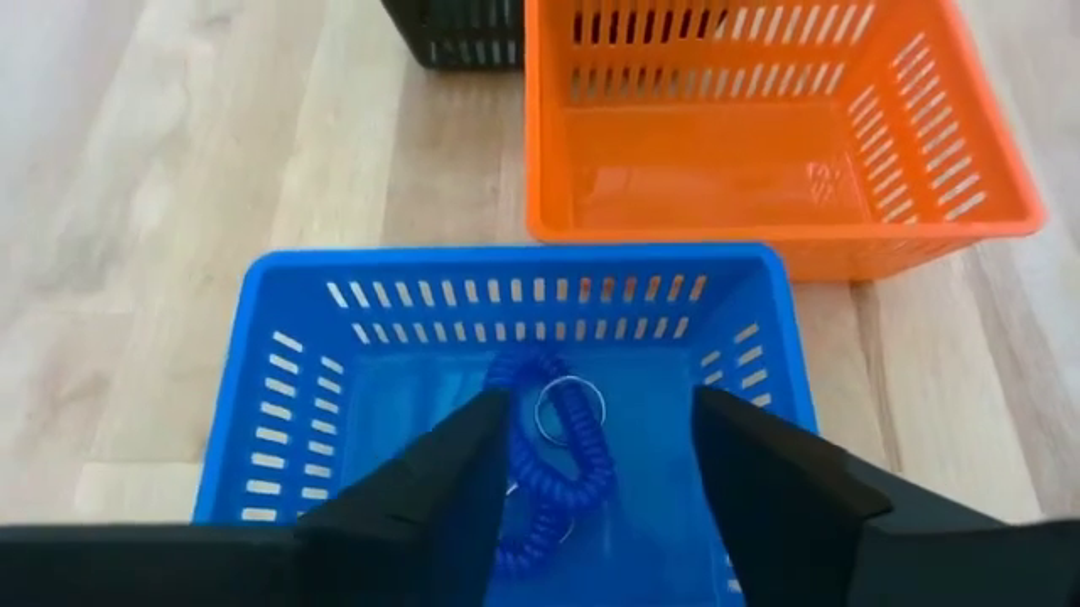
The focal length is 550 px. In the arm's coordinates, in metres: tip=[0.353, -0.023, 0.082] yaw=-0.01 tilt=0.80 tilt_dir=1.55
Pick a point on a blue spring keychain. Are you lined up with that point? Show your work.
Blue spring keychain: pixel (549, 456)
Going straight down, the gripper lands at: (573, 472)
Gap right in the image: about -0.008 m
Gap up in the image: about 0.007 m
Image right, in the arm's axes = (cos(yaw), sin(yaw)) = (cos(-0.01), sin(-0.01)) = (1.000, -0.010)
Image up, in the arm's axes = (-sin(yaw), cos(yaw)) = (0.010, 1.000)
Move = gap right * image right + gap up * image up = -0.008 * (1.000, -0.010) + 0.007 * (0.010, 1.000) = (-0.008, 0.007) m
Target = tip + move = (0.353, -0.023) + (-0.008, 0.007) = (0.345, -0.016) m
Length of the move = sqrt((-0.008)^2 + 0.007^2) = 0.011 m
Lined up (within 0.02 m)? 0.011 < 0.02, so yes
